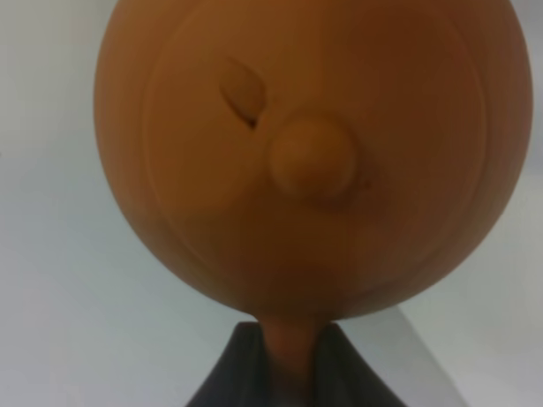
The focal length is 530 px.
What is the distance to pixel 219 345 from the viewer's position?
295 mm

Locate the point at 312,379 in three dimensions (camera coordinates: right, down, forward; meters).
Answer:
(0.008, 0.035, 0.107)

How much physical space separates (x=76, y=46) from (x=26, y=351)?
0.15 meters

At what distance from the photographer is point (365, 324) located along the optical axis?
0.30m

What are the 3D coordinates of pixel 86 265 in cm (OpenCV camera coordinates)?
(-8.8, 2.9, 25.8)

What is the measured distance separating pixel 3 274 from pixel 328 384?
20.4cm

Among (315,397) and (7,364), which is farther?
(7,364)

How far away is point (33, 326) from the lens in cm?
26.2

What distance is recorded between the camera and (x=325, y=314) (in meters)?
0.10

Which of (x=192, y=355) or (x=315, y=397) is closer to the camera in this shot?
(x=315, y=397)

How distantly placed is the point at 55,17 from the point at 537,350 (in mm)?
264

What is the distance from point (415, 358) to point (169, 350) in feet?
0.47

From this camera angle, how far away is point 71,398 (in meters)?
0.29

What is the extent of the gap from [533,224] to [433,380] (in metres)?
0.14

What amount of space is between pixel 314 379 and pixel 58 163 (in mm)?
177

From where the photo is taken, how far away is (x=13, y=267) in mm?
249

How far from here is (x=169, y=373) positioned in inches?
11.64

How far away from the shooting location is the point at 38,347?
0.27 m

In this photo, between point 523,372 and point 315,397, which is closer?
point 315,397

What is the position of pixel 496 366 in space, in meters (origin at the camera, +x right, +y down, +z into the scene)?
(0.118, 0.086, 0.282)

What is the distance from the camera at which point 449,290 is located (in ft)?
0.87
